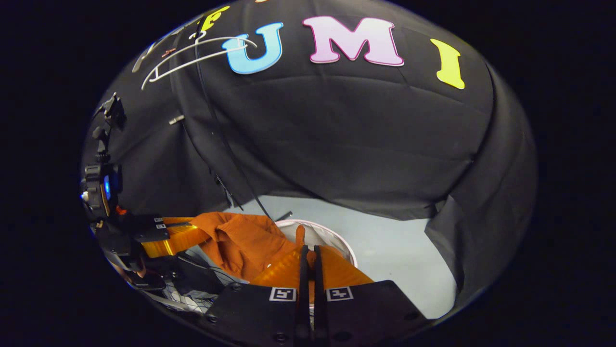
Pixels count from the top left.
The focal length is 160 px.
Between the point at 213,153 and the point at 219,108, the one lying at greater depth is the point at 213,153.
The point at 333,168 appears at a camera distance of 79.2 centimetres.
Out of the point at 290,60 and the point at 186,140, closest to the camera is the point at 290,60.
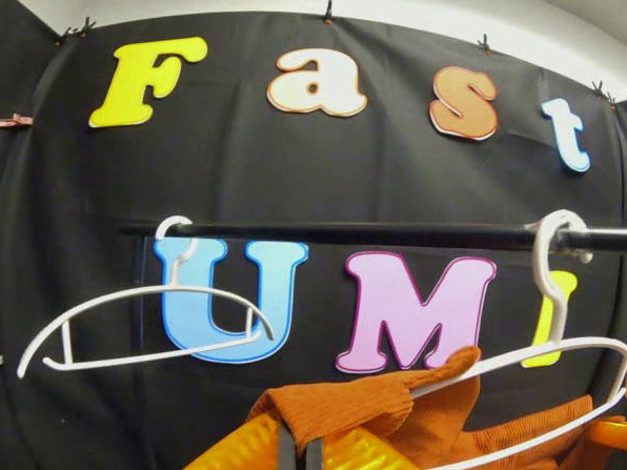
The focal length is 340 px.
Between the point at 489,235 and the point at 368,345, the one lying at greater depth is the point at 368,345.
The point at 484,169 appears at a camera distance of 77.4 centimetres.
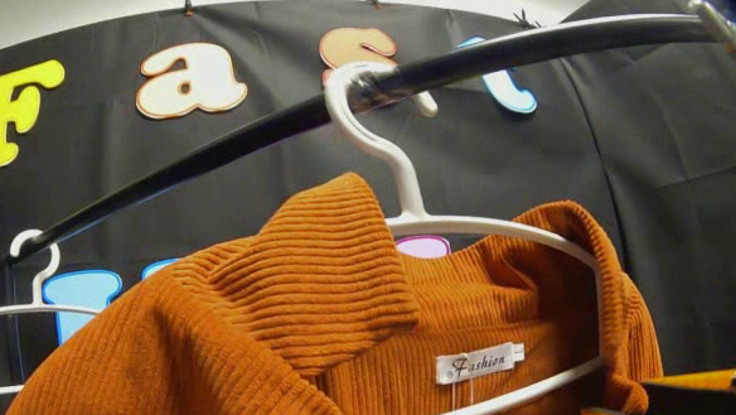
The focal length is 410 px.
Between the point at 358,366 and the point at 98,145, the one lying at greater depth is the point at 98,145.
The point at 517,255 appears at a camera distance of 23.1 centimetres.
